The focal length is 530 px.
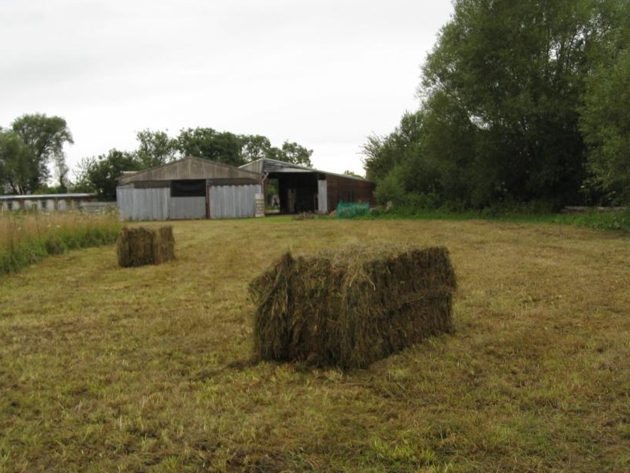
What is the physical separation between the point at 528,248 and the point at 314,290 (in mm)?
8769

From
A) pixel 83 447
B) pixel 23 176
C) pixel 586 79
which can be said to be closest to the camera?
pixel 83 447

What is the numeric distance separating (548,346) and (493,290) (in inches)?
103

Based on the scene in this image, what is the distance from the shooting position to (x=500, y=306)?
627cm

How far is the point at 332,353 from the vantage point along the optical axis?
14.3 ft

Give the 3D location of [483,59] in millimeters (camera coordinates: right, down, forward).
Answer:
(6650, -7026, 21060)

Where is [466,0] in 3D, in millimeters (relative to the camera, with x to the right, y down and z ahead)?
(6218, -9690, 21723)

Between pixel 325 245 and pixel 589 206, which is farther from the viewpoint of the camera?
pixel 589 206

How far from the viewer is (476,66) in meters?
21.2

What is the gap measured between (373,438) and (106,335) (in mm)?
3301

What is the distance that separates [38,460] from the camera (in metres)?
2.80

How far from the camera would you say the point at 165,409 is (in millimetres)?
3395

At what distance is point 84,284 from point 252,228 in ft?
42.1

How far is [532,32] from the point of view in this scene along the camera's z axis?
2014 cm

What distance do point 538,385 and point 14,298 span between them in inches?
264

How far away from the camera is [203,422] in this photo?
3.20 metres

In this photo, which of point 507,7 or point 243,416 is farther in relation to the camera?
point 507,7

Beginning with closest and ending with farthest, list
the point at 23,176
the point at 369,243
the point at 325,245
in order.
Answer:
the point at 369,243 → the point at 325,245 → the point at 23,176

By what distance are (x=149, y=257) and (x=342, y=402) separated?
312 inches

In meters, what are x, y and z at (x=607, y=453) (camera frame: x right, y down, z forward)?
(1.53, 1.14, 2.86)

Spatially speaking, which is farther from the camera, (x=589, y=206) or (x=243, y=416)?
(x=589, y=206)

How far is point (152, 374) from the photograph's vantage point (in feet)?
13.5

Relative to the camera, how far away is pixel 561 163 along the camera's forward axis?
21.6 meters
